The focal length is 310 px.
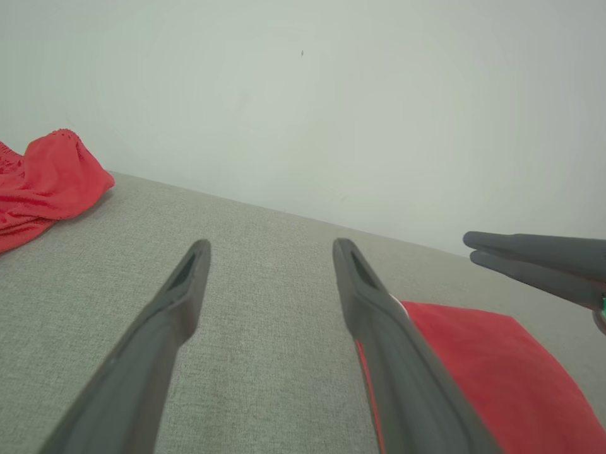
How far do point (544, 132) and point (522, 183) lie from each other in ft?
0.38

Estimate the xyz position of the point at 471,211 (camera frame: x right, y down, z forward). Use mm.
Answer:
(400, -36, 771)

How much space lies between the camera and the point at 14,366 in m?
0.16

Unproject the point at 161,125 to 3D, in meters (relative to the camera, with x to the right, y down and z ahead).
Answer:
(-0.280, -0.203, 0.588)

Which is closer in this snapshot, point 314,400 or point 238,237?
point 314,400

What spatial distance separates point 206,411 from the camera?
18.0 centimetres

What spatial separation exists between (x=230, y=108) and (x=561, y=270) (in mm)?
565

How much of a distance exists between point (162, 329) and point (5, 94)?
75.9cm

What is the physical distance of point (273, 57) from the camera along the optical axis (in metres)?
0.57

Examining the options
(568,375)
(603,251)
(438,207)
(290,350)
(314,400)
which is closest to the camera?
(603,251)

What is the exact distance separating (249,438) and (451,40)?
0.71 meters

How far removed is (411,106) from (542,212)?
0.45 metres

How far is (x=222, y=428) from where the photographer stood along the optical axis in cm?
17.6

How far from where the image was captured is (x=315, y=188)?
69.0 centimetres

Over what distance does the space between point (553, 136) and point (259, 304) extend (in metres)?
0.78

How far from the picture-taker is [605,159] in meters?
0.75

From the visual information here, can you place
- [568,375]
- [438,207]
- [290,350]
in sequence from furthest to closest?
[438,207]
[568,375]
[290,350]

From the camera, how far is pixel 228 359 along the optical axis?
0.702ft

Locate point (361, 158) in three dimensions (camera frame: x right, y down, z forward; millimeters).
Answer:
(124, -146, 676)

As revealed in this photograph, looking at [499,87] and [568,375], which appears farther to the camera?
[499,87]

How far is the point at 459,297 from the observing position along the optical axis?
1.360 feet

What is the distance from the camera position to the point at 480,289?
46.5 cm

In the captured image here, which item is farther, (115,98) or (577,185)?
(577,185)
